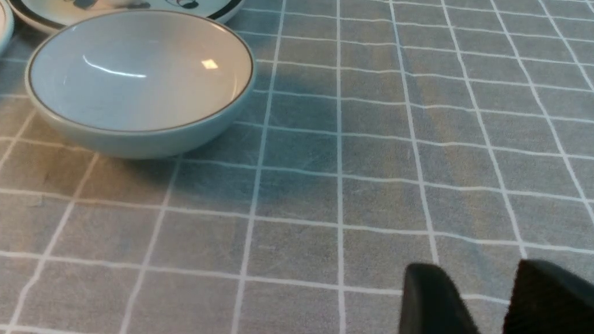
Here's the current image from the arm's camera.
[request] Which lies at the greater depth: the point at column 105, row 73 or the point at column 210, row 116?
[reply] The point at column 105, row 73, I'd say.
[request] closer to camera: the point at column 174, row 19 or the point at column 385, row 46?
[reply] The point at column 174, row 19 is closer to the camera.
[request] How much distance lies between the point at column 174, row 19 and the point at column 200, row 166, point to point?
[reply] That's roughly 10.8 cm.
[request] camera to the point at column 280, row 209 distance pls
[reply] The camera is 28.9 cm from the point at column 280, row 209.
[request] Quick sanity check: the point at column 381, row 26 more than 33 cm out from the camera? (Y/N)
[reply] Y
[request] Not the pixel distance, the real one: how far is the point at column 385, row 46 from the point at column 381, row 26?
[reply] Somewhere around 3.1 cm.
